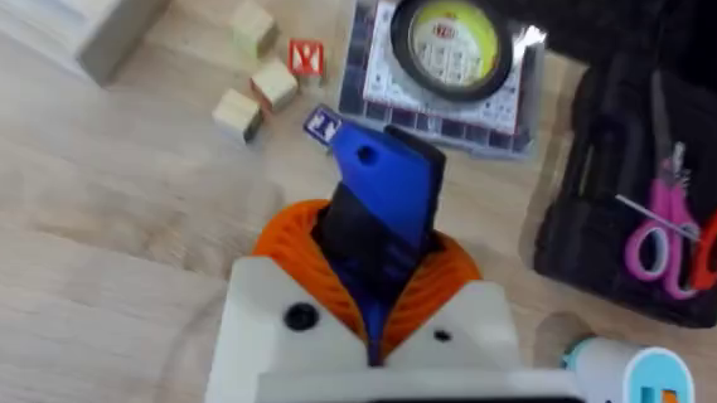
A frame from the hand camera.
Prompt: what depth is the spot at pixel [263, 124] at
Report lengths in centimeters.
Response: 42.2 cm.

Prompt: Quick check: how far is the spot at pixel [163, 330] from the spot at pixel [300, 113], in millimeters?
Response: Somewhere around 220 mm.

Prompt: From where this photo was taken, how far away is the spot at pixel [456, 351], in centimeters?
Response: 12.8 cm from the camera.

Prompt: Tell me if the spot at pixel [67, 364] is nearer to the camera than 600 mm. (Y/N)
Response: Y

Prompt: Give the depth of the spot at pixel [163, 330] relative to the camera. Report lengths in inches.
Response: 15.1 in, roughly.

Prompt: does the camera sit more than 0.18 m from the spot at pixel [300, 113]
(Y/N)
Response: Y

